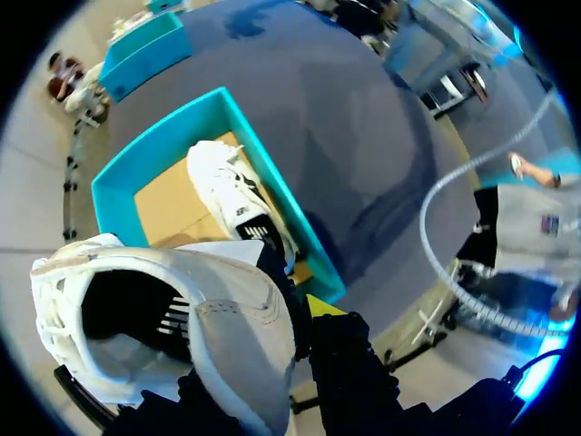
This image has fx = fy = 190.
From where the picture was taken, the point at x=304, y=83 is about 16 inches away.
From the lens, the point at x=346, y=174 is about 16 inches away.
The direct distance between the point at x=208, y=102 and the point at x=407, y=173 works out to 19 inches.
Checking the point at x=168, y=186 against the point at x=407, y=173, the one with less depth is the point at x=168, y=186.
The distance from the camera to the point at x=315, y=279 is 14 inches.
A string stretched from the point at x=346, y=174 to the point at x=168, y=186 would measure 15 inches.
